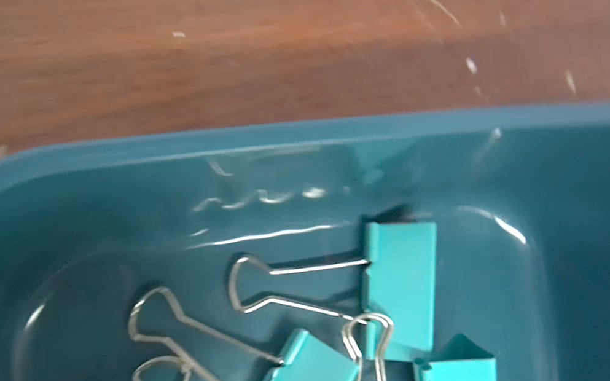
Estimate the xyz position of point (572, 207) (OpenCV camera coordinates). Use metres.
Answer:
(0.113, 0.009, 0.194)

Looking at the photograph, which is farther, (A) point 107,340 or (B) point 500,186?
(B) point 500,186

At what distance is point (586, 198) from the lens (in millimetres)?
186

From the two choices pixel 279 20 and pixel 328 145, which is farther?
pixel 279 20

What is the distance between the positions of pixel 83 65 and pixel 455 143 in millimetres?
126

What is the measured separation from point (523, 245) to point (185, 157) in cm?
17.4

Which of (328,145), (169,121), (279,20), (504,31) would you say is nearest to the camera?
(328,145)

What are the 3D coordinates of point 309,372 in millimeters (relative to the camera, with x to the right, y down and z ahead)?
(1, 64, 147)

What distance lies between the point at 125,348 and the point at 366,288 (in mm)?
96

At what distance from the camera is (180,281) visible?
144mm

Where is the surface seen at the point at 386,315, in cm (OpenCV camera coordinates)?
(3.2, 4.8, 16.7)

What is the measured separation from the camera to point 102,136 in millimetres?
145

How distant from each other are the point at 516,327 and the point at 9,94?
0.225m

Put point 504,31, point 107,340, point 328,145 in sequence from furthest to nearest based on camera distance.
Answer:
point 504,31, point 107,340, point 328,145

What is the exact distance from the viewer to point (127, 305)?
0.445ft

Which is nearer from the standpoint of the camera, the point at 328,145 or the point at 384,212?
the point at 328,145

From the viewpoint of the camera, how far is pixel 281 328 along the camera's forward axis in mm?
156

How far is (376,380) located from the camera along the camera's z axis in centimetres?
16.5

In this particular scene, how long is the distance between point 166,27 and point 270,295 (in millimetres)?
101

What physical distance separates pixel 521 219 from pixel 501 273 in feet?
0.085

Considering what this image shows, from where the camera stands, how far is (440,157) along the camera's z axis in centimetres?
14.2

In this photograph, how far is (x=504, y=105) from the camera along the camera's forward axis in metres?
0.214

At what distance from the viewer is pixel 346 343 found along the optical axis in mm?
163
